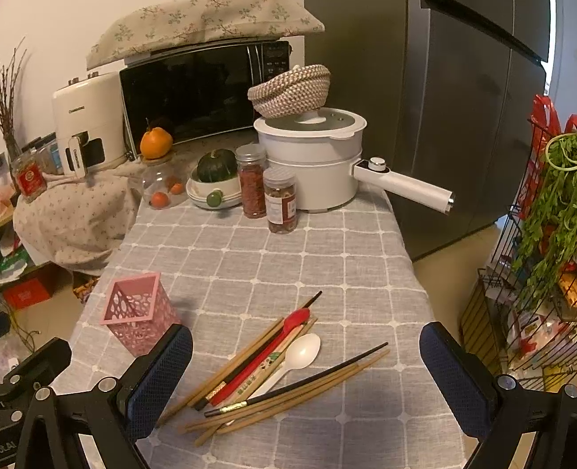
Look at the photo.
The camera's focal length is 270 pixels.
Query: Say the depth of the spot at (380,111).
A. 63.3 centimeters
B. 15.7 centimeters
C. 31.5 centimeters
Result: A
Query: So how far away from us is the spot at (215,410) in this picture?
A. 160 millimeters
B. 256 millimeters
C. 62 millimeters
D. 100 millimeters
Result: B
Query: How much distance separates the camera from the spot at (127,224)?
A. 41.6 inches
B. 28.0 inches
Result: B
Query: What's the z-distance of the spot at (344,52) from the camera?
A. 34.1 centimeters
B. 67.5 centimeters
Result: B
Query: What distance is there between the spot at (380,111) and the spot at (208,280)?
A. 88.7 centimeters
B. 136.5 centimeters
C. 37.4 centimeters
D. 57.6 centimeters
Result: D
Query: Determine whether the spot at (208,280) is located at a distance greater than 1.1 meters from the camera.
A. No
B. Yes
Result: A
